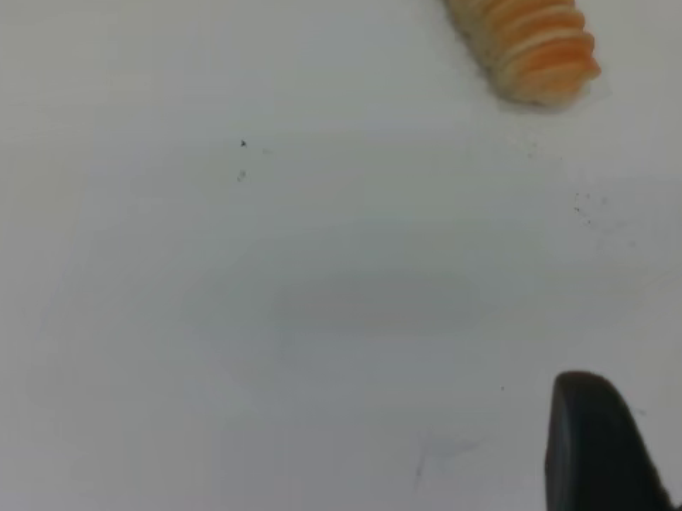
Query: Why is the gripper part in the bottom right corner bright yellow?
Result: It isn't yellow; it's black.
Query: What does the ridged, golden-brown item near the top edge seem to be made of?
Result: It looks like baked dough, though it could be an imitation.
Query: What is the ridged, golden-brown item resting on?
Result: It is resting on a pale, whitish surface with a few dark marks.
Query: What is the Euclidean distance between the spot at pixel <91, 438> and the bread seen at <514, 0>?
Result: 0.327 metres
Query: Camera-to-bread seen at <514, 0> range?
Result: 0.485 metres
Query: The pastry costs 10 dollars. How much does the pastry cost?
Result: 10 dollars
